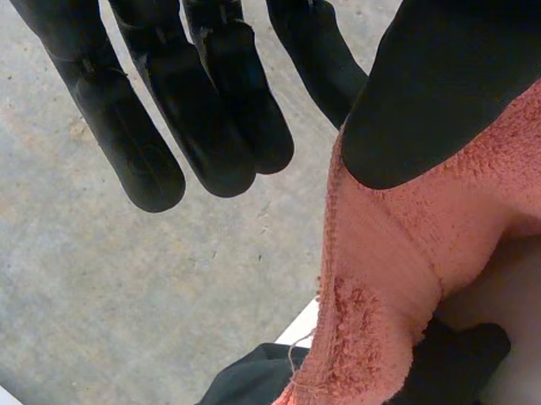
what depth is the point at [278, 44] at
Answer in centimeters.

It's 67.3 cm away.

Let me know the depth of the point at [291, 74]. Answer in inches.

The point at [291, 74] sits about 26.6 in away.

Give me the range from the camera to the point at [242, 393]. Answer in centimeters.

Roughly 34.4 cm.

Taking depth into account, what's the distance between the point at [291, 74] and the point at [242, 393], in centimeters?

Estimated: 47.3 cm.

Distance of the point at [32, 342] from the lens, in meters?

Maybe 0.625 m.

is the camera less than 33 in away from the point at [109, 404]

Yes.

